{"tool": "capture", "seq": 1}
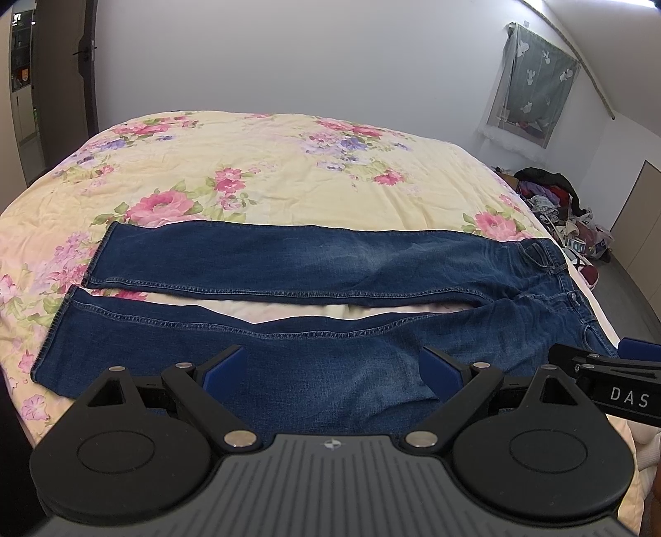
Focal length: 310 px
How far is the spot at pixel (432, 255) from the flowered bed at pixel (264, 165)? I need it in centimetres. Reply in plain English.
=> The distance is about 49.3 cm.
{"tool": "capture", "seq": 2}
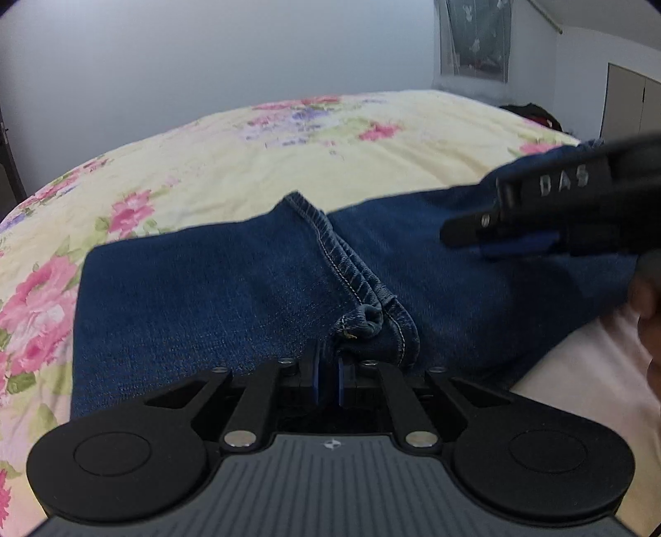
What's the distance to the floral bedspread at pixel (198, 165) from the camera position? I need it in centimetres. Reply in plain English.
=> Close to 48.1 cm.
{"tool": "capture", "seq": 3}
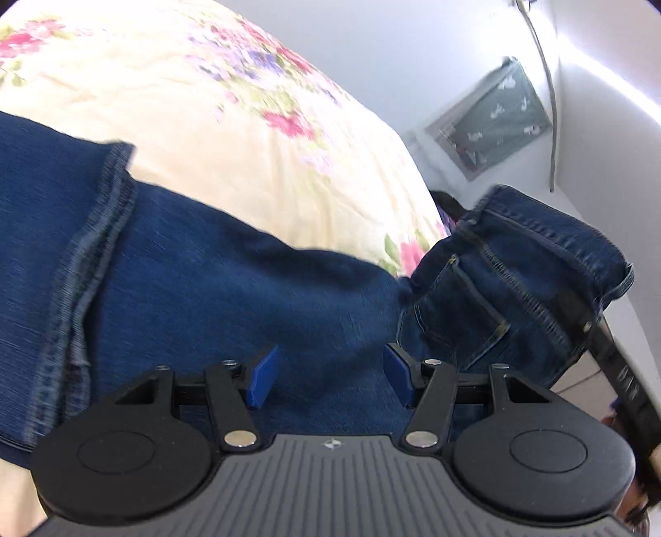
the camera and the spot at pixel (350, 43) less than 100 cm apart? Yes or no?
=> no
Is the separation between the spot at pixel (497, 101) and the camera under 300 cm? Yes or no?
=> yes
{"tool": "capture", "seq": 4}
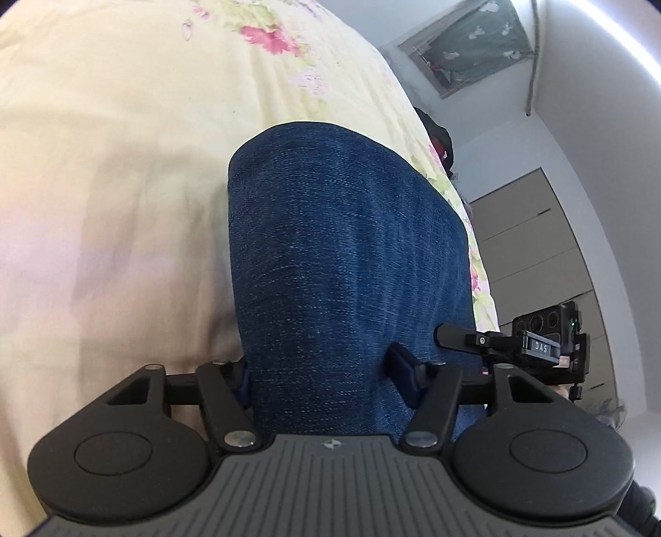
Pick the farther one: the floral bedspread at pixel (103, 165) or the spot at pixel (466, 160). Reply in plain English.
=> The spot at pixel (466, 160) is further.
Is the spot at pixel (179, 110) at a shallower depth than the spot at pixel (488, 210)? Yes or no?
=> yes
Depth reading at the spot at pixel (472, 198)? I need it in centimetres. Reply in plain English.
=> About 296.9 cm.
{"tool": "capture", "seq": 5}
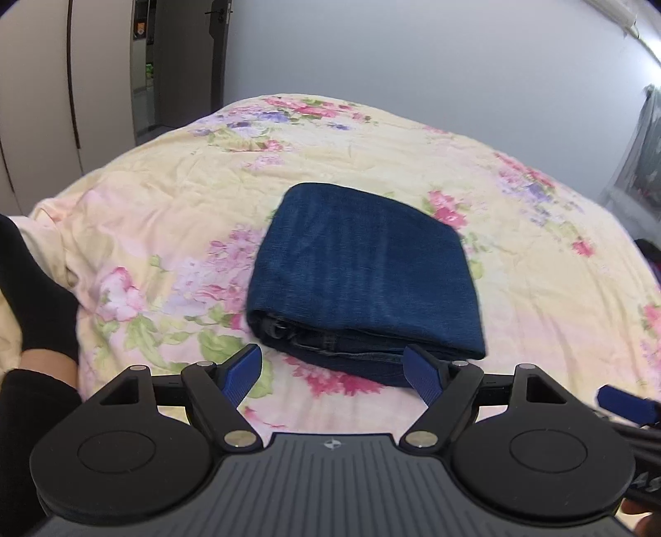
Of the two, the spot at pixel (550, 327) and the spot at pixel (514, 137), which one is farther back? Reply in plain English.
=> The spot at pixel (514, 137).
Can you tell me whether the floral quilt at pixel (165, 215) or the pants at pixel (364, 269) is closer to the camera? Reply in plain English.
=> I'd say the pants.
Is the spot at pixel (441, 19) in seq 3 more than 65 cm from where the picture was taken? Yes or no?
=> yes
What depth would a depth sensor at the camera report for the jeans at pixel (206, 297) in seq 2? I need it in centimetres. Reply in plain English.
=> Around 18.7 cm.
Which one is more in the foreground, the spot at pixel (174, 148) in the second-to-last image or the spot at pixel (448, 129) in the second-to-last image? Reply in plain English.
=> The spot at pixel (174, 148) in the second-to-last image sits closer.
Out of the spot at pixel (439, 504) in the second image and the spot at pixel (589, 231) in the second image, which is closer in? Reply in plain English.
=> The spot at pixel (439, 504) in the second image is closer.
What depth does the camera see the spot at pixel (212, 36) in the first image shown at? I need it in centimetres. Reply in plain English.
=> That's 158.3 cm.
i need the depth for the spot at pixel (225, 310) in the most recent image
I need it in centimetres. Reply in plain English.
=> About 32.9 cm.
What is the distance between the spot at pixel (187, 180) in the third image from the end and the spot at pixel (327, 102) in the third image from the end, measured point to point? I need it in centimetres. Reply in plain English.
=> Around 55.6 cm, point to point.
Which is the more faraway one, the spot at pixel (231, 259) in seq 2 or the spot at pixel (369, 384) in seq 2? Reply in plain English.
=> The spot at pixel (231, 259) in seq 2 is the farther one.
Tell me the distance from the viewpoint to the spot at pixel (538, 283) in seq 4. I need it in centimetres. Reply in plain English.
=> 235.6 cm.
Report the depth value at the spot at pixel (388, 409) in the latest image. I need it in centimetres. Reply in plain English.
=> Somewhere near 27.5 cm.
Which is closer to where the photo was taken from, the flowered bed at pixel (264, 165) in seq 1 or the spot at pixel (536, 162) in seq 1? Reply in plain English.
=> The flowered bed at pixel (264, 165) in seq 1 is closer to the camera.
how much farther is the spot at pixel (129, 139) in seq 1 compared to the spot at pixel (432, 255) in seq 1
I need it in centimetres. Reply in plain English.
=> 29.6 cm.
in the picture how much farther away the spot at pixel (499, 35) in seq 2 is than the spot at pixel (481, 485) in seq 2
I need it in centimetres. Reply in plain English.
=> 179.3 cm.
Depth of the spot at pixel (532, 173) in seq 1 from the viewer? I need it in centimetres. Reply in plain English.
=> Maybe 235.7 cm.
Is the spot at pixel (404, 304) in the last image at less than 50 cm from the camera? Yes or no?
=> yes
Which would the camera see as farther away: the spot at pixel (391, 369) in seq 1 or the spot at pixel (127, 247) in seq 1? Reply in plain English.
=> Probably the spot at pixel (127, 247) in seq 1.
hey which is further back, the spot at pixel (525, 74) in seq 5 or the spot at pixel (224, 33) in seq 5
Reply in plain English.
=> The spot at pixel (224, 33) in seq 5 is further.
